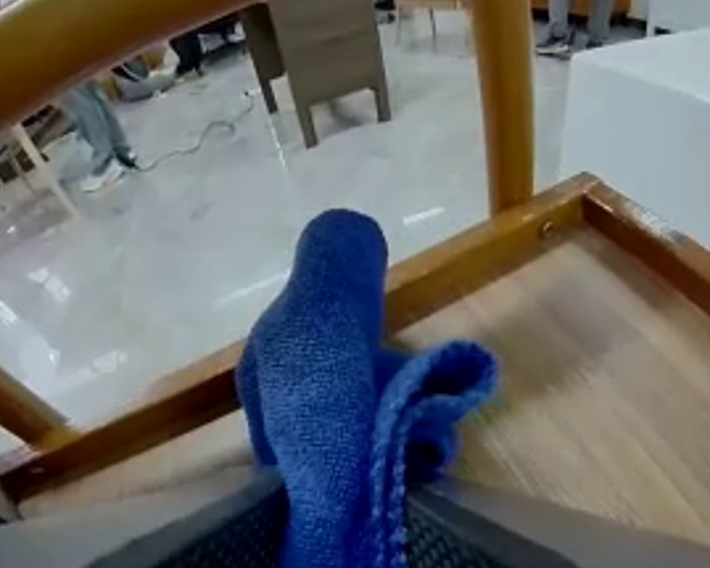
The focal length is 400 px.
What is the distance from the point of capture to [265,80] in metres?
2.046

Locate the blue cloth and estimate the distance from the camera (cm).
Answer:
[318, 426], 9.6 cm

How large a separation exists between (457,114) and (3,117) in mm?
2043

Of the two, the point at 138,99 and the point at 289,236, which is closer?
the point at 289,236

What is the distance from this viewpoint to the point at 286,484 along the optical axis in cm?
9.2

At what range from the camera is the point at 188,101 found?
297.2cm

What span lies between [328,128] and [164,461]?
6.750 ft

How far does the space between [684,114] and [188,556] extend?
752 mm

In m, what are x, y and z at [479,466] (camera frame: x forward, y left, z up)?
(0.106, -0.035, -0.051)

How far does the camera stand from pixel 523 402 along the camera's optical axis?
11.5 centimetres

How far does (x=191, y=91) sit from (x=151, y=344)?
2.934 m

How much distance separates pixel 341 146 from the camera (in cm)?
180.4

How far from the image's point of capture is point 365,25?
156.2 cm

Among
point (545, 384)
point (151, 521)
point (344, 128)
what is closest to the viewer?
point (151, 521)

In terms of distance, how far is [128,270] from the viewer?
4.753 feet

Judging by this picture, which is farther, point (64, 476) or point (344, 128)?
point (344, 128)

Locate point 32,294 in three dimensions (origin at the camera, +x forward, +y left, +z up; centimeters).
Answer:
(150.2, 144.7, -5.2)

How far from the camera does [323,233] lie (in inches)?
4.67
